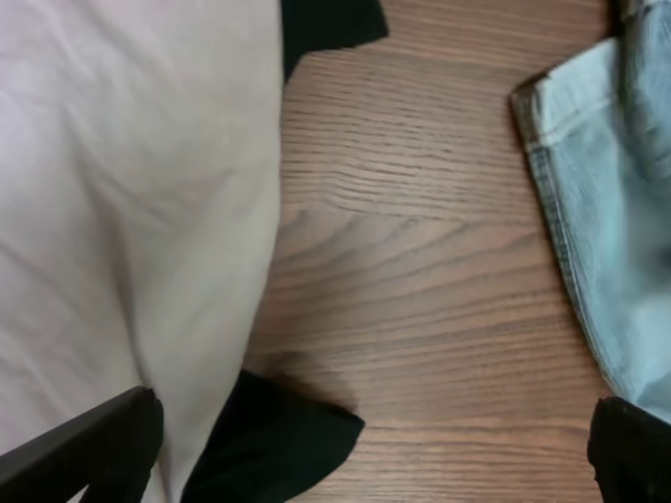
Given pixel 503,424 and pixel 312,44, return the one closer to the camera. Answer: When pixel 503,424 and pixel 312,44 are compared by distance to the camera, the closer is pixel 312,44.
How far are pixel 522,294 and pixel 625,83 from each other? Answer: The distance from pixel 522,294 to pixel 625,83 is 5.6 inches.
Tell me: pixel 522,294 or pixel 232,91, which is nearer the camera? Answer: Measured from the camera, the closer of pixel 522,294 and pixel 232,91 is pixel 232,91.
